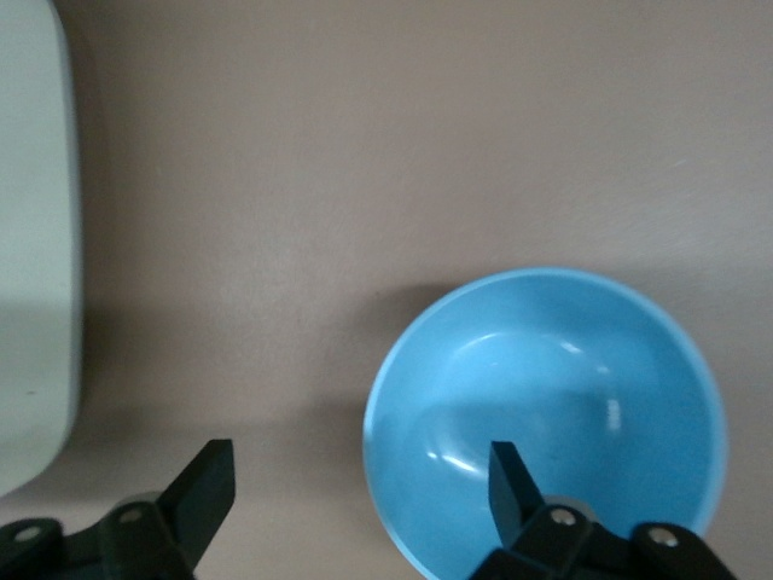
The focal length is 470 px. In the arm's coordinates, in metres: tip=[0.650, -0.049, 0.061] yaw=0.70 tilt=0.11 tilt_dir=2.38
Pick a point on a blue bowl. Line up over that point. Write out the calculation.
Blue bowl: pixel (553, 361)
Going straight down, the gripper lands at: (365, 451)
Error right in the image ≈ 0.086 m
Error up in the image ≈ 0.031 m
Image right, in the arm's axes = (cos(yaw), sin(yaw)) = (cos(0.70), sin(0.70)) = (0.765, 0.644)
Image up, in the arm's axes = (-sin(yaw), cos(yaw)) = (-0.644, 0.765)
Move = error right × image right + error up × image up = 0.086 × (0.765, 0.644) + 0.031 × (-0.644, 0.765) = (0.046, 0.079) m
Goal = tip + move = (0.650, -0.049) + (0.046, 0.079) = (0.696, 0.030) m
Length of the move = √(0.046² + 0.079²) = 0.091 m
Lined up to begin with (within 0.02 m)? 0.091 ≥ 0.02, so no
